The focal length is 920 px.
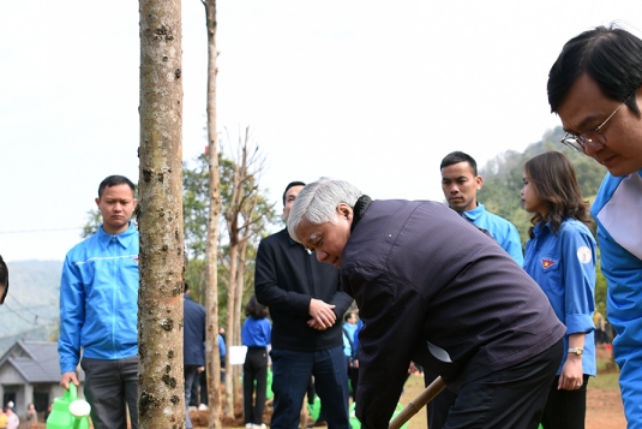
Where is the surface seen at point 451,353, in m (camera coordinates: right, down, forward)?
(0.47, 0.50, 3.30)

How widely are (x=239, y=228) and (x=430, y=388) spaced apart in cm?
1201

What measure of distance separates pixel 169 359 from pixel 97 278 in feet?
10.9

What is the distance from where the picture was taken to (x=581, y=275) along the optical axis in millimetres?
4637

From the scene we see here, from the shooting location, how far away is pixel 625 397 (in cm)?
253

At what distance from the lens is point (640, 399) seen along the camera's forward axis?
2509 mm

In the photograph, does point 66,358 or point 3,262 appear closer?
point 3,262

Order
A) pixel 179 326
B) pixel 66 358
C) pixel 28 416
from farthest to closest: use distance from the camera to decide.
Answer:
1. pixel 28 416
2. pixel 66 358
3. pixel 179 326

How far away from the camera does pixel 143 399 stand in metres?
2.81

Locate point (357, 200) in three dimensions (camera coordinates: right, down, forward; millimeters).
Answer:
(141, -54, 3532)

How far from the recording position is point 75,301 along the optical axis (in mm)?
6121

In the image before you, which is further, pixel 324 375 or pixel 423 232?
pixel 324 375

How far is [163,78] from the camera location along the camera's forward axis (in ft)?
9.42

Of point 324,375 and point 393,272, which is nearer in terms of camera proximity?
point 393,272

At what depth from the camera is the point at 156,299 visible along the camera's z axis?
2.81 metres

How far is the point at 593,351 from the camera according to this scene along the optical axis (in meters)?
4.77

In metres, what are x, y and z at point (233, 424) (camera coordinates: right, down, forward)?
(-1.41, 3.43, 15.12)

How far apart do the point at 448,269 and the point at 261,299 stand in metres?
3.16

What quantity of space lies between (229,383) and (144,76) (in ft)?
46.7

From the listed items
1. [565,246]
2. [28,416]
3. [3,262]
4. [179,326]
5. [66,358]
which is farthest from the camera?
[28,416]

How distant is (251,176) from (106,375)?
9.39m

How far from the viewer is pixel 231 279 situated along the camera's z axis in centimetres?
1646

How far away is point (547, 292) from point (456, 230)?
1.62 m
